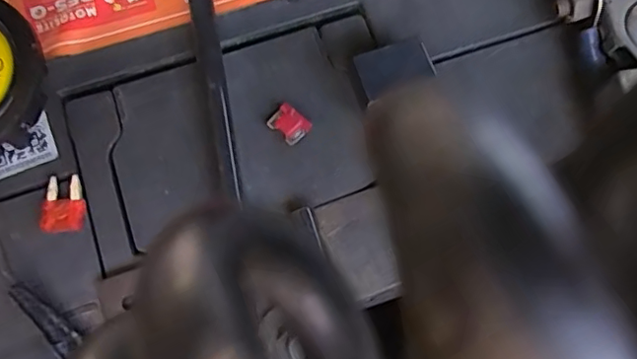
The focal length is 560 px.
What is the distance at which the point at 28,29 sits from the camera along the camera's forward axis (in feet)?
0.538

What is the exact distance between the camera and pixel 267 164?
0.547 feet

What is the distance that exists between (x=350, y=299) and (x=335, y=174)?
37 mm

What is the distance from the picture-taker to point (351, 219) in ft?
0.538

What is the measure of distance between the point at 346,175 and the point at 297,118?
0.023 m

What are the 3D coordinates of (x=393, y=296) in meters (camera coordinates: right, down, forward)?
(0.022, 0.033, 0.159)

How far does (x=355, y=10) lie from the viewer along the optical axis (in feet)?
0.602

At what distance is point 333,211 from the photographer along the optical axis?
0.164 metres

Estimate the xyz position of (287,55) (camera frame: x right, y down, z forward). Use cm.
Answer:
(-1.0, -4.0, 17.9)

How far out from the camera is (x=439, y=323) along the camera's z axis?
0.160 m

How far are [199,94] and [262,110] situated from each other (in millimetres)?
21

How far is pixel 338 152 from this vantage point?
0.170 m

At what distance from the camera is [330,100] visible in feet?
0.574

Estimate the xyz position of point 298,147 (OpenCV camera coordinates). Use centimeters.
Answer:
(-0.6, -1.0, 16.9)

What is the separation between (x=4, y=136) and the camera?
15.9 cm

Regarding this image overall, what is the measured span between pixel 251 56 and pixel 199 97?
2.1 cm

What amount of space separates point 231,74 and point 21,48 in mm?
61

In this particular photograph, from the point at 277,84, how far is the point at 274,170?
2.9cm
